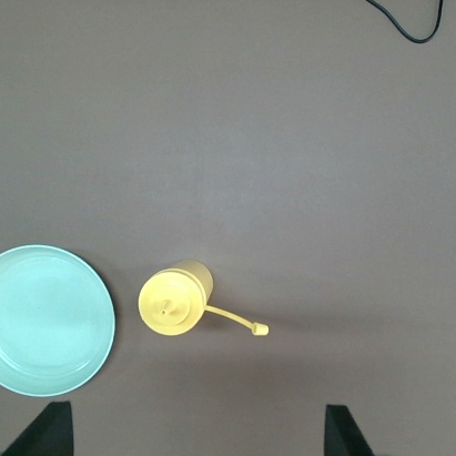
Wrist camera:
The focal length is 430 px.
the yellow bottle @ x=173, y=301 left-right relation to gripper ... left
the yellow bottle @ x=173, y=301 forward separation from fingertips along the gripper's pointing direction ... 9.4 inches
